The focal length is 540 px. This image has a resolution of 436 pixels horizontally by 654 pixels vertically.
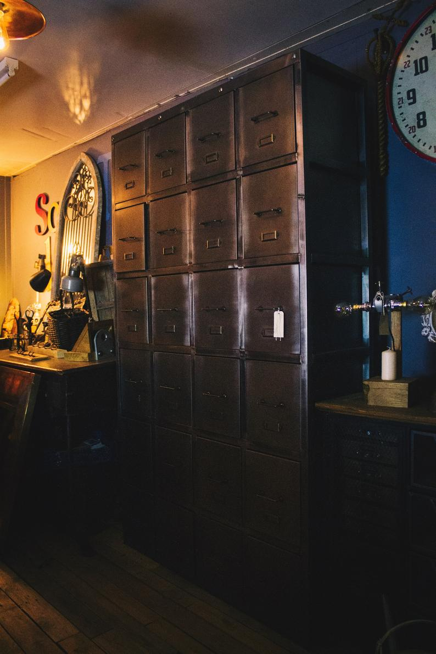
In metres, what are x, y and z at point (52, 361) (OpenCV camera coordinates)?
(-1.13, 0.24, 3.66)

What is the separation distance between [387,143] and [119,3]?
58.6 inches

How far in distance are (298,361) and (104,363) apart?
1.61 meters

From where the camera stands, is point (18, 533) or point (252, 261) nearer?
point (252, 261)

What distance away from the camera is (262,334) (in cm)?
239

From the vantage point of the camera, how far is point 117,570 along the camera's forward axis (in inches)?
118

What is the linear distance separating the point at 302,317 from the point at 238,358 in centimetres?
43

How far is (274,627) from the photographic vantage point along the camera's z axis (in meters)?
2.42

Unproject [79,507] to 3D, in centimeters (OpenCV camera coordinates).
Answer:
(-88, 114, 339)

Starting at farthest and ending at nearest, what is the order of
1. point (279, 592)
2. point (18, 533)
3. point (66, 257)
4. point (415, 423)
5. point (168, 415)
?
point (66, 257) → point (18, 533) → point (168, 415) → point (279, 592) → point (415, 423)

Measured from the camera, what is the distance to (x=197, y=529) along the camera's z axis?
2779mm

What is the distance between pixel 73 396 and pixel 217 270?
52.8 inches

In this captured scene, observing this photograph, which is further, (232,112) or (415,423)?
(232,112)

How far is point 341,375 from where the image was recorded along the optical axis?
2406mm

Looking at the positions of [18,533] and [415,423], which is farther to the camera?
[18,533]

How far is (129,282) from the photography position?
3.17m

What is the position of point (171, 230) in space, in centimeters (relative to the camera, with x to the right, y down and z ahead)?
(-25, -51, 284)

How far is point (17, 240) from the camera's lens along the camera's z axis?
6047 mm

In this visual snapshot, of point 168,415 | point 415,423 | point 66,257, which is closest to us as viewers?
point 415,423

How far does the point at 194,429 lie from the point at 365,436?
36.5 inches

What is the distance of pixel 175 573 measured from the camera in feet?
9.65

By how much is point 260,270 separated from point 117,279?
3.90ft

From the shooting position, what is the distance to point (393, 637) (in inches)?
64.0
